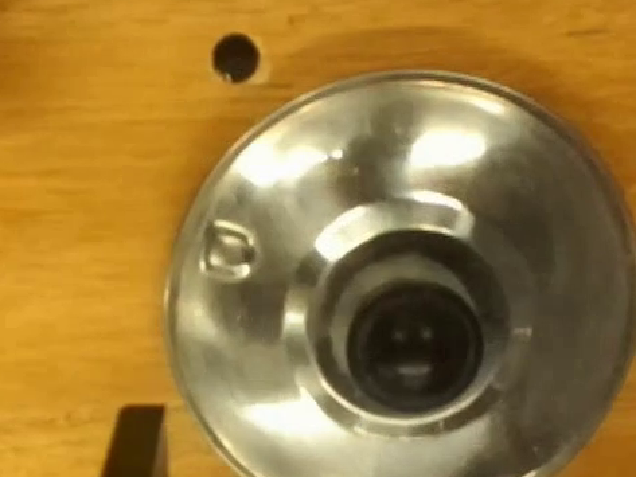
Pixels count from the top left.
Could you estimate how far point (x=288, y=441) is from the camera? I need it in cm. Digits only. 19.4
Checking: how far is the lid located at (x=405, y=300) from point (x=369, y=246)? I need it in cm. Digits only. 1.2
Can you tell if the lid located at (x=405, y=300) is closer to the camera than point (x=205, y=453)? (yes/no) yes
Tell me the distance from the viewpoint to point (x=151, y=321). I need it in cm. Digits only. 20.2
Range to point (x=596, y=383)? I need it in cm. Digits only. 19.6
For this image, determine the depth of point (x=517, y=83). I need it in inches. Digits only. 7.7
